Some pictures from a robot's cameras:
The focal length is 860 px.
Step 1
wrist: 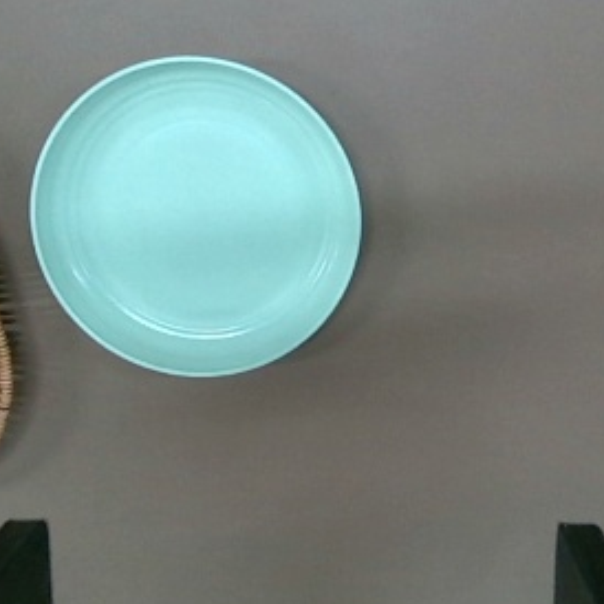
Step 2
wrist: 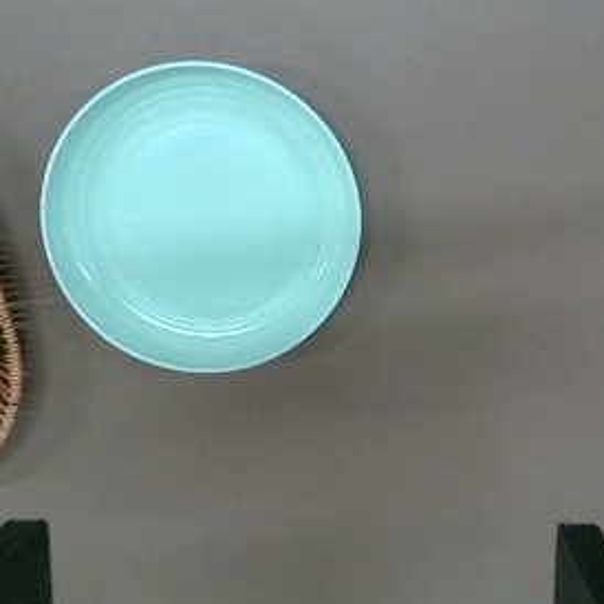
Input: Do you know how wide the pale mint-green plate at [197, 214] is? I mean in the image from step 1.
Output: 19.8 centimetres.
